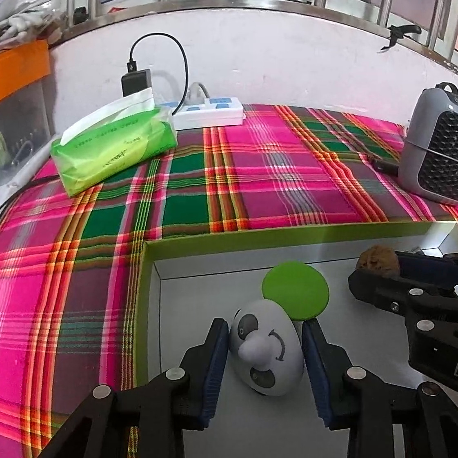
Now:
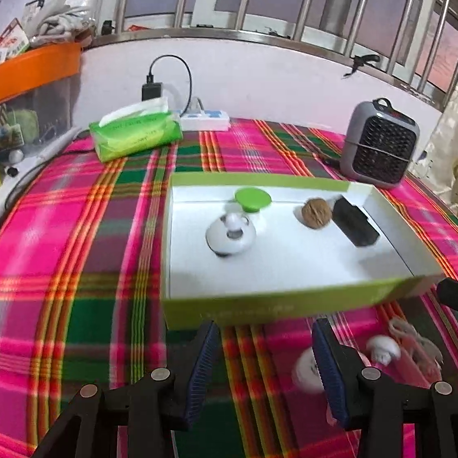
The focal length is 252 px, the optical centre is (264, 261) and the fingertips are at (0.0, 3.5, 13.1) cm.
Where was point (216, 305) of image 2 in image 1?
out of view
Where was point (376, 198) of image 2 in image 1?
[455, 236]
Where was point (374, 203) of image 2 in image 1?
[451, 241]
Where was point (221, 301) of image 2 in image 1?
out of view
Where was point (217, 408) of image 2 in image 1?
out of view
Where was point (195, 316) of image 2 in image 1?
out of view
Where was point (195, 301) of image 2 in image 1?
out of view
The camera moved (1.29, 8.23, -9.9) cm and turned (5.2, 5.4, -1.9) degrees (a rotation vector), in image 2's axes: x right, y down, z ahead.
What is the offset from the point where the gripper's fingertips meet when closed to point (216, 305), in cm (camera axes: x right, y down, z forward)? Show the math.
Same point in image 1: out of view, so can't triangulate
Estimated depth ≈ 14.0 cm
Right of the camera = (x - centre x) × depth / focal length = (216 - 264) × 14.0 / 252 = -2.7 cm
Down from the camera = (y - centre y) × depth / focal length = (305 - 261) × 14.0 / 252 = 2.4 cm
Offset = (right, down, depth) - fingertips = (-2.7, 2.4, 14.0) - (0.0, 3.5, 13.1) = (-2.7, -1.1, 0.9) cm
Is that point where the fingertips would close? maybe
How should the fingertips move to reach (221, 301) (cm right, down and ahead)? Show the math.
Same point in image 1: out of view, so can't triangulate
Estimated depth ≈ 13.7 cm
Right of the camera = (x - centre x) × depth / focal length = (221 - 264) × 13.7 / 252 = -2.3 cm
Down from the camera = (y - centre y) × depth / focal length = (301 - 261) × 13.7 / 252 = 2.2 cm
Offset = (right, down, depth) - fingertips = (-2.3, 2.2, 13.7) - (0.0, 3.5, 13.1) = (-2.3, -1.3, 0.6) cm
Is that point where the fingertips would close? maybe
